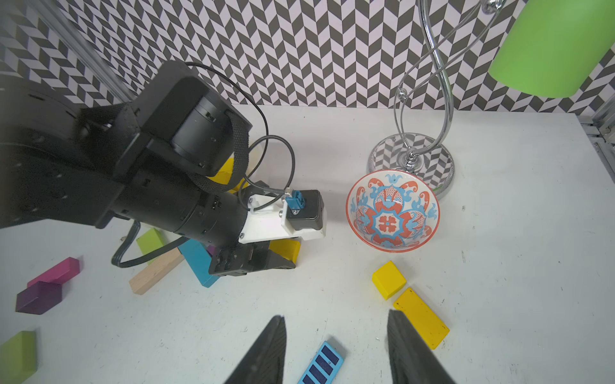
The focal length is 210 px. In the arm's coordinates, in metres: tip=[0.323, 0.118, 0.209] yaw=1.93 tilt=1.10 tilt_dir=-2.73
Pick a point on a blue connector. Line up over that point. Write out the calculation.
Blue connector: pixel (292, 199)
Going straight down, the gripper lands at: (342, 352)
Offset right in the picture ≈ -0.040 m
Offset up in the picture ≈ 0.110 m
Picture right, in the arm's axes = (cos(yaw), sin(yaw)) = (cos(1.93), sin(1.93)) = (-0.352, 0.936)
Picture up, in the arm's axes = (-sin(yaw), cos(yaw)) = (-0.936, -0.352)
Move = offset right × picture right + offset up × picture up = -0.040 × (-0.352, 0.936) + 0.110 × (-0.936, -0.352) = (-0.089, -0.076) m
Goal = tip + move = (0.323, 0.118) + (-0.089, -0.076) = (0.234, 0.042) m
Length of the move = √((-0.089)² + (-0.076)²) = 0.117 m
Lined up before moving (within 0.02 m)? 0.117 ≥ 0.02, so no
